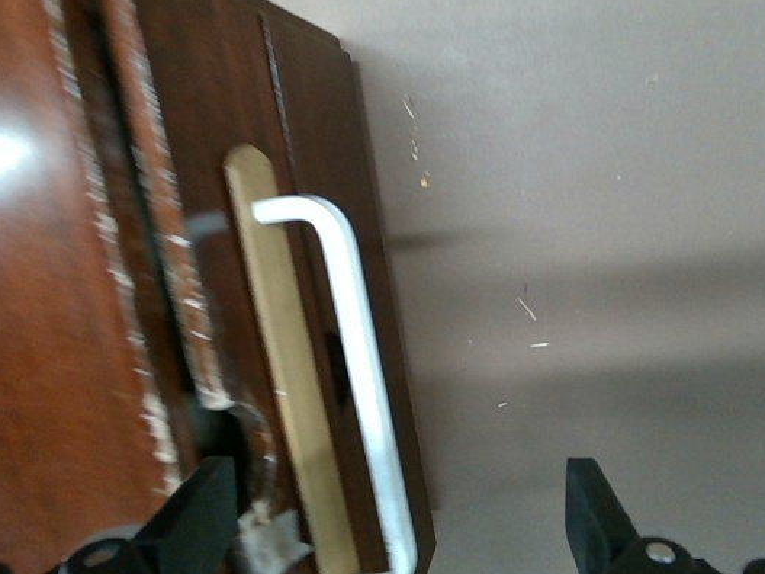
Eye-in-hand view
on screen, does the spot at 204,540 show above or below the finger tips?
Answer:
The spot at 204,540 appears below the finger tips in the 2D image.
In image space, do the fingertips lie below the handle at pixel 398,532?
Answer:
No.
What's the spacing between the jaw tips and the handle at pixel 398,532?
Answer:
Estimated at 6.8 cm.
